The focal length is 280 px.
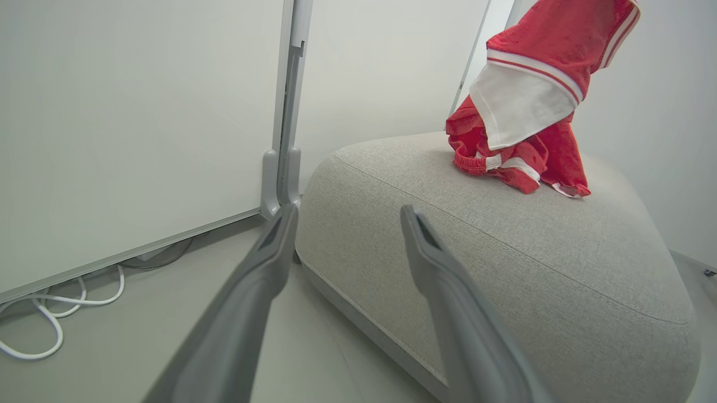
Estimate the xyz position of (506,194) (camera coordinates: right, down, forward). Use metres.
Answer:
(0.208, 0.002, 0.383)

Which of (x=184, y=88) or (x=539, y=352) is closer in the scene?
(x=539, y=352)

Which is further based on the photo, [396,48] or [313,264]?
[396,48]

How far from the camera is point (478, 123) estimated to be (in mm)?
424

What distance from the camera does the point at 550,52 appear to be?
339mm

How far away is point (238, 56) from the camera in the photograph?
531mm

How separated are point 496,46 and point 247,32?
449 mm

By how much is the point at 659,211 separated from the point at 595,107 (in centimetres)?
52.0

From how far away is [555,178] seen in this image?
0.433 metres

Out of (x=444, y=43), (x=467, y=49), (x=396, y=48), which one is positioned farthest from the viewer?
(x=467, y=49)

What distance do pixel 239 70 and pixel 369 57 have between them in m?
0.422

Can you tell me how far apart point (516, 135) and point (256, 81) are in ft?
1.676

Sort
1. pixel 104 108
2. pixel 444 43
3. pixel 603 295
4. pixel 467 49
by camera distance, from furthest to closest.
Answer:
pixel 467 49 → pixel 444 43 → pixel 104 108 → pixel 603 295

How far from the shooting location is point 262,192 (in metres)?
0.732

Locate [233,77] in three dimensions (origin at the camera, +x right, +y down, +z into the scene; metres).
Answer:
(-0.250, -0.233, 0.541)

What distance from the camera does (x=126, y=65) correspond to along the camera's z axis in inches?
15.82

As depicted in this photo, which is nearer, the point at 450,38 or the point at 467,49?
the point at 450,38

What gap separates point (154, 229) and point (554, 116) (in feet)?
2.369

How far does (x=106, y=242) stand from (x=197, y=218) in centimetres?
16.6

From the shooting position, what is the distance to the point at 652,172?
3.523 ft

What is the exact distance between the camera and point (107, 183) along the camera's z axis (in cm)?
44.7

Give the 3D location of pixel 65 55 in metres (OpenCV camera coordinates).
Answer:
(-0.397, -0.188, 0.344)

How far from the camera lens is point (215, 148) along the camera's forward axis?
0.573 m
